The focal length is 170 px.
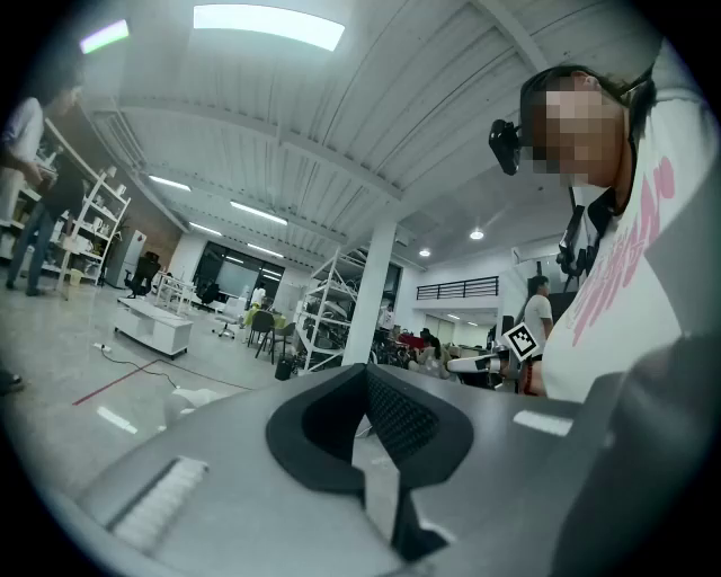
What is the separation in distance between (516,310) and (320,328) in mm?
3532

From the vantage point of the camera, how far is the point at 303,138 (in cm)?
157.9

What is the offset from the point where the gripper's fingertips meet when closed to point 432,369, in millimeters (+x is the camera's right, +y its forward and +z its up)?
(999, 2132, -1208)

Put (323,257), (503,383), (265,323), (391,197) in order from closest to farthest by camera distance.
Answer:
(503,383), (391,197), (265,323), (323,257)

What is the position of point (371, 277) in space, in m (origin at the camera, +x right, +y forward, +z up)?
(0.105, 2.241, 0.073)

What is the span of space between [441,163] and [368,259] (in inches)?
61.15

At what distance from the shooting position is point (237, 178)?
2.411 meters

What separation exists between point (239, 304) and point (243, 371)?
6.950 feet

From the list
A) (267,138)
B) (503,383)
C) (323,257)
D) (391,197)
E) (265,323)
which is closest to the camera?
(503,383)

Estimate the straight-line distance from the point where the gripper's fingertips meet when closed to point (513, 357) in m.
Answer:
0.311

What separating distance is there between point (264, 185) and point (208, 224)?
342.0cm

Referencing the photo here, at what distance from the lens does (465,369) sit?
0.923 ft

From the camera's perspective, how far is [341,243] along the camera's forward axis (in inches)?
152.06

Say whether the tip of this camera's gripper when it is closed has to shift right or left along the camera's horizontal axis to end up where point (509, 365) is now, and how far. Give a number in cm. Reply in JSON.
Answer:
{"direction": "right", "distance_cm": 25.9}

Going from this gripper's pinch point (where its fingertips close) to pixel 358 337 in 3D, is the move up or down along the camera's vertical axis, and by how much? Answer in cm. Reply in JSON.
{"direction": "down", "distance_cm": 61.8}

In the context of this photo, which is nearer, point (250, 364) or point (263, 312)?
point (250, 364)

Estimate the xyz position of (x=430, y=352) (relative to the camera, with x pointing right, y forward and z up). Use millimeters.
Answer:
(1089, 2527, -1114)

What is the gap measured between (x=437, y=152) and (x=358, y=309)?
208.6cm

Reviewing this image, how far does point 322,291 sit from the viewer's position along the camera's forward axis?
263.6 cm

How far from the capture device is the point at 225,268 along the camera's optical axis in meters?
4.811

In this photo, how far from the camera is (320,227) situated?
3639mm

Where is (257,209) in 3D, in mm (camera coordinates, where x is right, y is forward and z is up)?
(-1990, 2752, 1397)

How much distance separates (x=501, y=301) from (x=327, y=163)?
3.274 m

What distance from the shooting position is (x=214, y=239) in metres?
4.616

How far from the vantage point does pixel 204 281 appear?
450.7 cm

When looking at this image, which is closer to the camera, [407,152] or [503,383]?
[503,383]

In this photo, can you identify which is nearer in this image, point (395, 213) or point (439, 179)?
point (439, 179)
